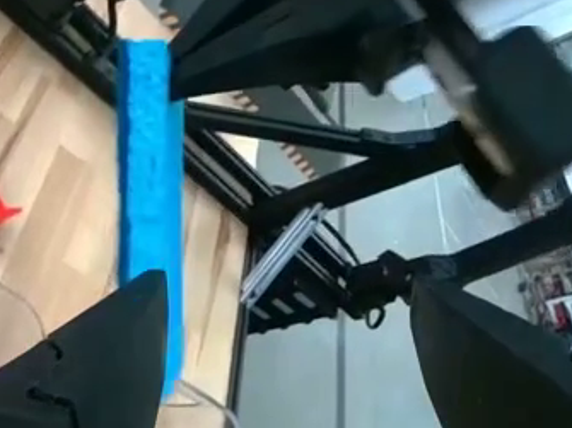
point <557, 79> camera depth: 146 mm.
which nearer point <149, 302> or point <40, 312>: Point <149, 302>.
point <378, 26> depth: 167 mm.
